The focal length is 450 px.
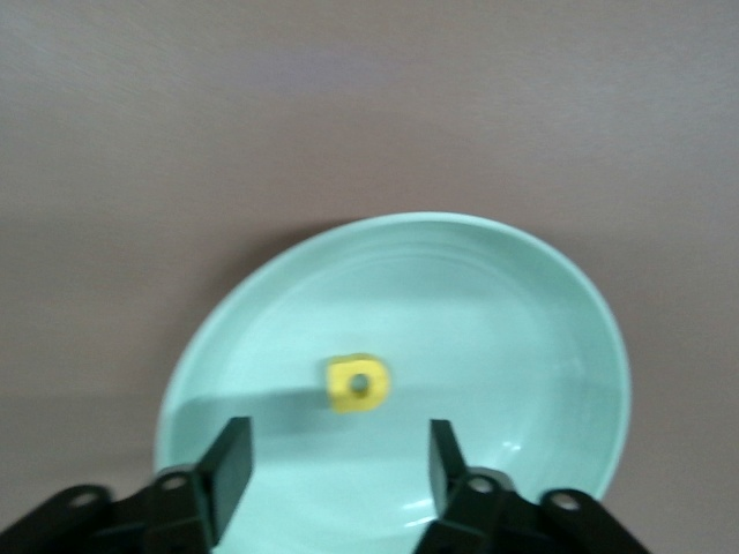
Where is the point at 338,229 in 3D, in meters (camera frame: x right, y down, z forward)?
(-0.012, -0.018, 0.164)

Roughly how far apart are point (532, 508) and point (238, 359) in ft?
0.38

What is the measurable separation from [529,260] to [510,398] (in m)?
0.07

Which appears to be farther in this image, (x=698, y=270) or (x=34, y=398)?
(x=698, y=270)

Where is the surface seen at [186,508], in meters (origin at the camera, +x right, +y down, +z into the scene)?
(-0.044, 0.054, 0.104)

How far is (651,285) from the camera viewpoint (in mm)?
218

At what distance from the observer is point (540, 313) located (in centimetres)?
19.6

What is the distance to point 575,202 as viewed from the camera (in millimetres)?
199

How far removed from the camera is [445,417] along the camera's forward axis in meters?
0.21

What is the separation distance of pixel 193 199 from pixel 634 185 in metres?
0.19

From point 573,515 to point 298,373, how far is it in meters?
0.12

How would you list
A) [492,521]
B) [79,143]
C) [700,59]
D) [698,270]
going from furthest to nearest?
[698,270] → [700,59] → [79,143] → [492,521]

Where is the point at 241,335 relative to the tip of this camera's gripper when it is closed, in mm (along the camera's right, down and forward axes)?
(-39, -38, 8)

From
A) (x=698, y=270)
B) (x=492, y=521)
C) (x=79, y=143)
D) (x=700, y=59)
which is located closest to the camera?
(x=492, y=521)

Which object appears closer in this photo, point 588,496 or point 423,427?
point 588,496

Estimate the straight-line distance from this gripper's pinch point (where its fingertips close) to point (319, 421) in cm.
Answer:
3.6

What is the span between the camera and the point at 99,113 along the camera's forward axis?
6.20 inches

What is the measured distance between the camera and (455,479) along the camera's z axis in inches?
4.63

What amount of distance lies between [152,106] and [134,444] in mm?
139

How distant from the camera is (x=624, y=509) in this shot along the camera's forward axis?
0.25 meters

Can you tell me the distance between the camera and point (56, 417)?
18.2 cm

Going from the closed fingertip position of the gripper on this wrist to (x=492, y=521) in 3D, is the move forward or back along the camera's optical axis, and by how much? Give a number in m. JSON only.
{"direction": "back", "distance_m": 0.065}

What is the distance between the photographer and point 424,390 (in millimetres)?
204

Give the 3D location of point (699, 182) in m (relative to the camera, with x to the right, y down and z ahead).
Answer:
(0.154, -0.045, 0.208)

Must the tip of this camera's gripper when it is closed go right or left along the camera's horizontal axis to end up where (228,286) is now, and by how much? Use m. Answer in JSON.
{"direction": "left", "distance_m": 0.048}

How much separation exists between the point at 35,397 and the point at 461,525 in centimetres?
17.6

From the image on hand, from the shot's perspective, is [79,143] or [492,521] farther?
[79,143]
